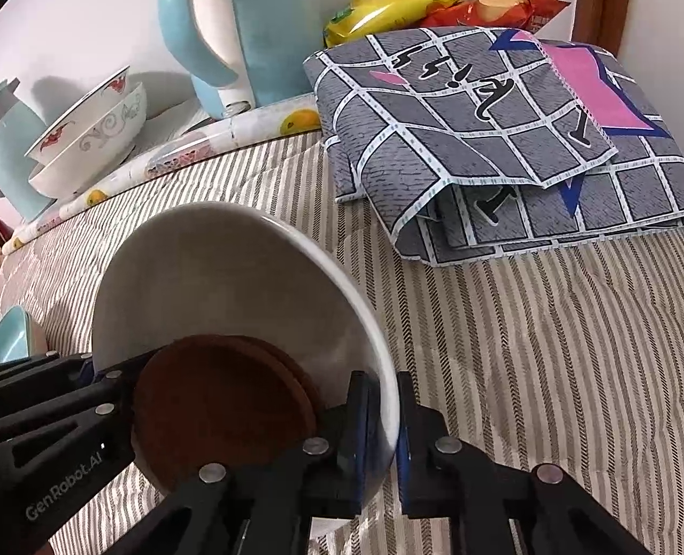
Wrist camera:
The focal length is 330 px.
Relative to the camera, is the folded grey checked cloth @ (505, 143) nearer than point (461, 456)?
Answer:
No
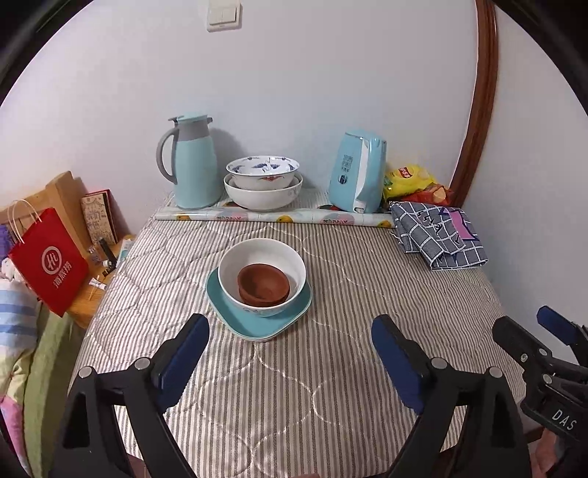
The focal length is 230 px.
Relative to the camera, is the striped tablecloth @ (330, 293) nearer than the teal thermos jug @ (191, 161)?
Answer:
Yes
